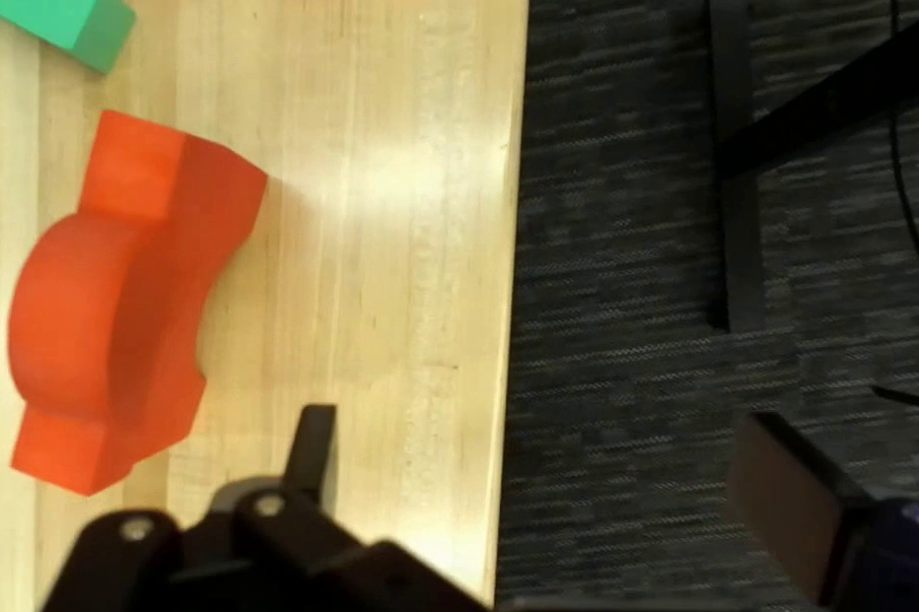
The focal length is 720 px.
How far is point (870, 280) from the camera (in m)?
1.310
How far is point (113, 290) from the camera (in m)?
0.275
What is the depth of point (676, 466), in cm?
134.8
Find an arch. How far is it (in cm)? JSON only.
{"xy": [134, 173], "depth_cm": 27.5}
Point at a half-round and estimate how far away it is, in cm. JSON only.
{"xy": [64, 309], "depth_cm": 27.8}
